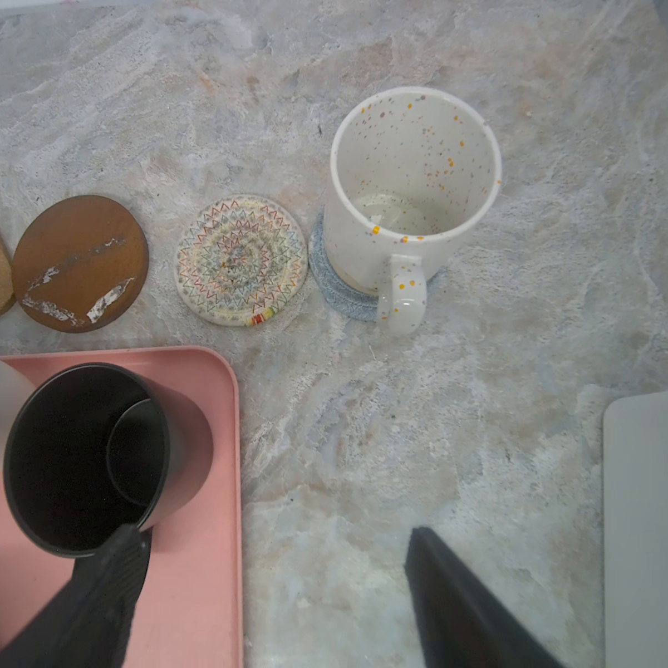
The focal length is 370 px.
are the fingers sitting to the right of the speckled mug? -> No
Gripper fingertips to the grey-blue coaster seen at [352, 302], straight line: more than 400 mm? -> No
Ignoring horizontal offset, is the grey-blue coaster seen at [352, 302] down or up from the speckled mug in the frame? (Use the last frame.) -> Down
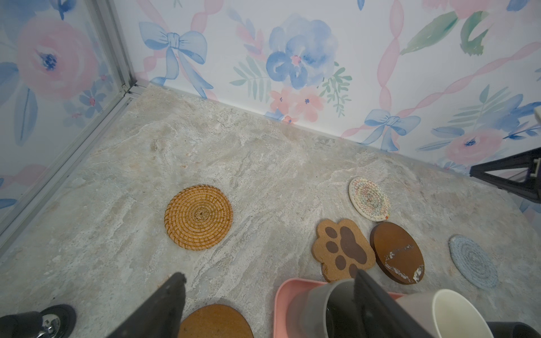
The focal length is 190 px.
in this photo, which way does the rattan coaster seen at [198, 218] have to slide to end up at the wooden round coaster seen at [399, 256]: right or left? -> Right
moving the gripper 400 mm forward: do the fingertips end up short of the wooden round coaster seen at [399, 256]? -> No
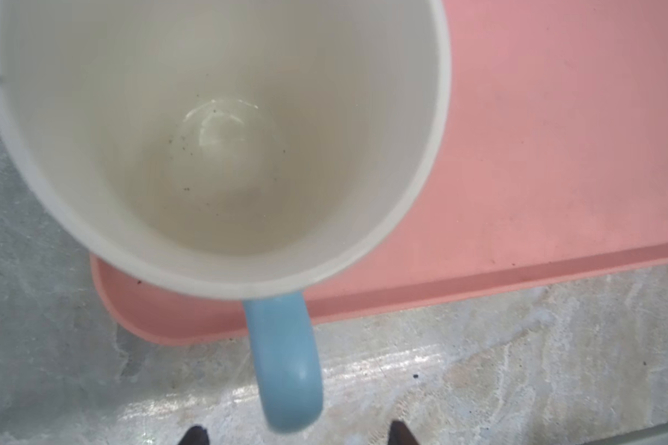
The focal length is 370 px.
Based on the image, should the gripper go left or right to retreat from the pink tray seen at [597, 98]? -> Left
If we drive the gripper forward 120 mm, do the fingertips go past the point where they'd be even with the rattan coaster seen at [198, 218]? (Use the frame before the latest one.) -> No
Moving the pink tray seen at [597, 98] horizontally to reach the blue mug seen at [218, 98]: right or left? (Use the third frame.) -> Left
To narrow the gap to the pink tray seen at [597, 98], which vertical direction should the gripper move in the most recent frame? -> Up
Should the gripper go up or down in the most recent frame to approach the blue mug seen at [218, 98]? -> Up
